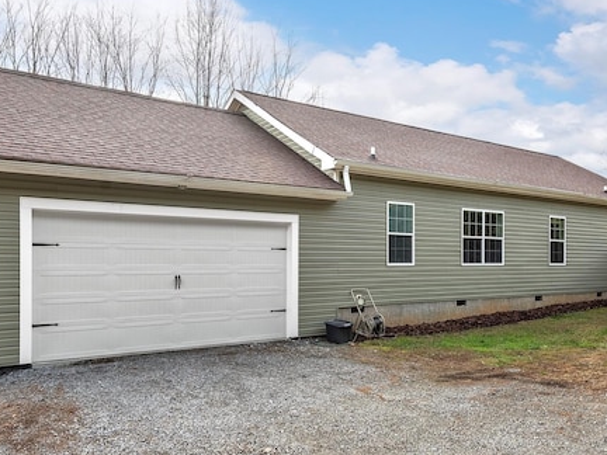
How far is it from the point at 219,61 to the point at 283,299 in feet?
49.4

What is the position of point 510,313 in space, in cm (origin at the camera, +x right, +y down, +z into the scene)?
(495, 206, 1224)

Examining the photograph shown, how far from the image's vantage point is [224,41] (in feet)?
70.2

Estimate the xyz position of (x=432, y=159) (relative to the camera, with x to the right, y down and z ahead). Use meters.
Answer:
(2.92, -1.54, 11.87)

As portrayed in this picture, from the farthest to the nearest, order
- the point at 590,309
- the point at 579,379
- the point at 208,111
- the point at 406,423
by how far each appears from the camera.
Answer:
the point at 590,309 > the point at 208,111 > the point at 579,379 > the point at 406,423

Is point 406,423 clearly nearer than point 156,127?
Yes

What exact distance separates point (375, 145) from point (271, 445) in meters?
8.42

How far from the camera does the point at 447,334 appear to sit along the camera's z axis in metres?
9.91

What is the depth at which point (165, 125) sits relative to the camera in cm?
952

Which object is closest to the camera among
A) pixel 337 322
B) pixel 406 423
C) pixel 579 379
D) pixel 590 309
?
pixel 406 423

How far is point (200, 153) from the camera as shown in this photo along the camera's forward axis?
342 inches

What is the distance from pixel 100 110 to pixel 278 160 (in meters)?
3.18

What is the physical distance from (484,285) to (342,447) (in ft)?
28.9

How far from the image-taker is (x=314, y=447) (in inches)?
159

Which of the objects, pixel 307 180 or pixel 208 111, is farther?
pixel 208 111

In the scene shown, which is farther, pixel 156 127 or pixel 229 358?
pixel 156 127

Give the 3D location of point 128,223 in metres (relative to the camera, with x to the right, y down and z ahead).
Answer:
(-2.49, -0.04, 7.51)

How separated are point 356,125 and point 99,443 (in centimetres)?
1003

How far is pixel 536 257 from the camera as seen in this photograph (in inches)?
514

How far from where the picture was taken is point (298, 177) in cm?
911

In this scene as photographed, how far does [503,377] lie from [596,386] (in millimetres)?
1033

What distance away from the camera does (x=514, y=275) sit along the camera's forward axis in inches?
495

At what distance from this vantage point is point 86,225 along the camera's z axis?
7.18m
